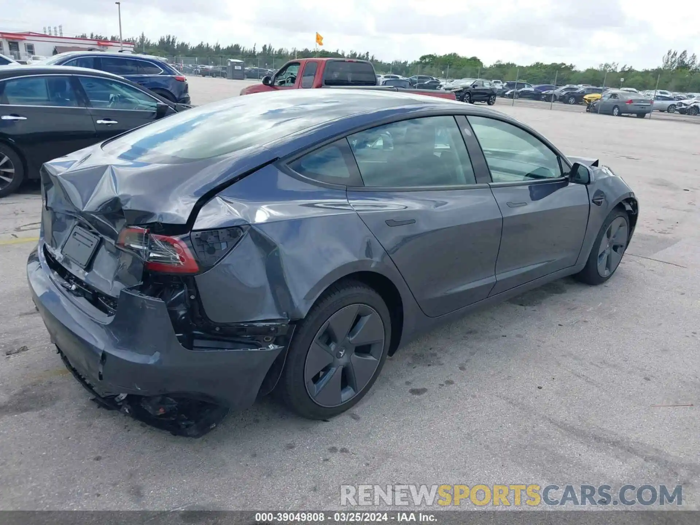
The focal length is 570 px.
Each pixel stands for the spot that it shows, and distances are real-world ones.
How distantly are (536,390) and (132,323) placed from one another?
7.60ft

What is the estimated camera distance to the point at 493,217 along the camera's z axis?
11.7ft

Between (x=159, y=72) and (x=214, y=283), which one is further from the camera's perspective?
(x=159, y=72)

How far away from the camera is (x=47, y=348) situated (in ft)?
11.5

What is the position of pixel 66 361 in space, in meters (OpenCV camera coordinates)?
(-1.40, 0.49, 2.82)

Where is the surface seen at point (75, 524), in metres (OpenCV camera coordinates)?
(-1.08, 1.03, 2.24)

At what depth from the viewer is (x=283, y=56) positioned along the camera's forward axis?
255 feet

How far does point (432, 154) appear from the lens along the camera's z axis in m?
3.41

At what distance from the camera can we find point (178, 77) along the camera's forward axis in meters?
15.3

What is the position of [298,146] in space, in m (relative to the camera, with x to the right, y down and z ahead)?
(-0.25, -0.56, 2.76)

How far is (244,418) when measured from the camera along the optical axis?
298 centimetres

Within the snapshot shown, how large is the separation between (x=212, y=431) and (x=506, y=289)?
2174mm

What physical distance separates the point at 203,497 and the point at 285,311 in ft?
2.82

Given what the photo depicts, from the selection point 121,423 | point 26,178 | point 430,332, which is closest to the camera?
point 121,423

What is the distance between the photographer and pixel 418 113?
339 cm

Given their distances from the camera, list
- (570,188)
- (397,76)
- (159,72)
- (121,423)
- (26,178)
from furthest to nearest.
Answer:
(397,76), (159,72), (26,178), (570,188), (121,423)

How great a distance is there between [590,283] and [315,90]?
9.73 feet

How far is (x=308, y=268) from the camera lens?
2580 mm

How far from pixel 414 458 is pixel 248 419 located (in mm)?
880

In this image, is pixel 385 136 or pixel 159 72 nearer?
pixel 385 136

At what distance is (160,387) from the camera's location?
2.38m

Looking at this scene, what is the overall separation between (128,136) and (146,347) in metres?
1.67

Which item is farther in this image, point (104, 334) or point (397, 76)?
point (397, 76)
